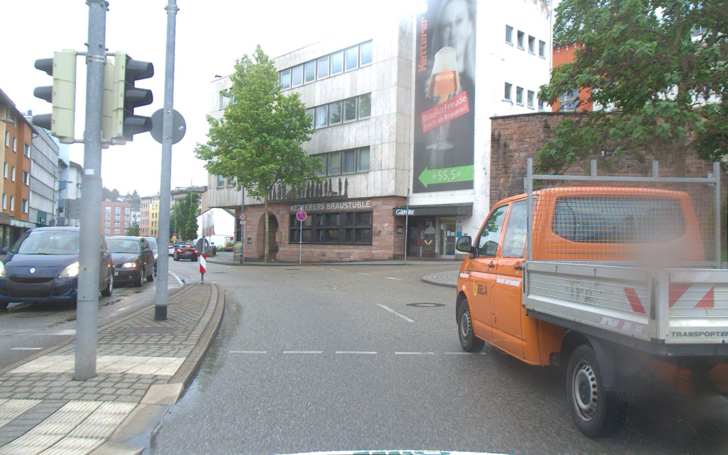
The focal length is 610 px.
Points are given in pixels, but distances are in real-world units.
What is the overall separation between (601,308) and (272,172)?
3415cm

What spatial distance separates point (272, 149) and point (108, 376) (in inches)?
1307

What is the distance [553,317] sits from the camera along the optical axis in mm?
5128

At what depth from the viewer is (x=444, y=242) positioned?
39021mm

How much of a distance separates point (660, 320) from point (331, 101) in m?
40.2

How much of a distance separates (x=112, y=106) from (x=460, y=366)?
15.5 feet

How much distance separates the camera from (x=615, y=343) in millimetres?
4082

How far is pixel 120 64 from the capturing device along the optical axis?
609 centimetres

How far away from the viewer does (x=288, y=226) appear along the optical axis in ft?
152

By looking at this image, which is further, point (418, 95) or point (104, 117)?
point (418, 95)

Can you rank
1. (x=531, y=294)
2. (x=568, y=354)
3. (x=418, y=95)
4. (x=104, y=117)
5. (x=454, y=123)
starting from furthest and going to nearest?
(x=418, y=95), (x=454, y=123), (x=104, y=117), (x=531, y=294), (x=568, y=354)

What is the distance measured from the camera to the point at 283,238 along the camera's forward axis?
46797 mm

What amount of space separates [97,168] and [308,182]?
3815 centimetres

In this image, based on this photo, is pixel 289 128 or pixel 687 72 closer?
pixel 687 72

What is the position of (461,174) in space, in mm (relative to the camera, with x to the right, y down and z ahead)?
(5278, -2713, 35385)

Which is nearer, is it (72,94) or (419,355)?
(72,94)

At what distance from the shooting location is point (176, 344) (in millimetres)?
8183

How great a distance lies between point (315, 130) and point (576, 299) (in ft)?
133

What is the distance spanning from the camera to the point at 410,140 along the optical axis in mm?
38415

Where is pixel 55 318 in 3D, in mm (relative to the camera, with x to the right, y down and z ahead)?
(-6126, 1761, 11939)

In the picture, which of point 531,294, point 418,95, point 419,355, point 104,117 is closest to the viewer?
point 531,294

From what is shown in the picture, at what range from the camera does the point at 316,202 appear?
143ft

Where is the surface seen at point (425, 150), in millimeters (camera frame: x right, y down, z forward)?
(3422, -4279, 37545)
